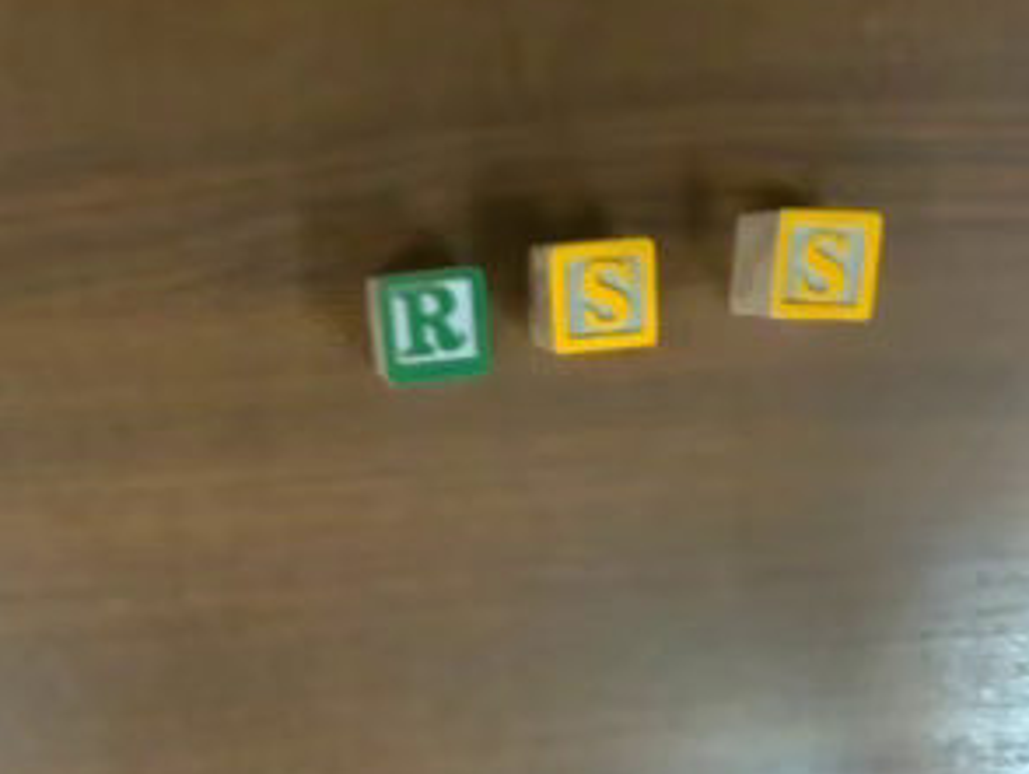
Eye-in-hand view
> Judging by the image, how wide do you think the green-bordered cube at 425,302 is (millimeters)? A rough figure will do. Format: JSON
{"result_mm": 34}
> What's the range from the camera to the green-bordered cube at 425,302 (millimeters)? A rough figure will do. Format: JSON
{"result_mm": 320}
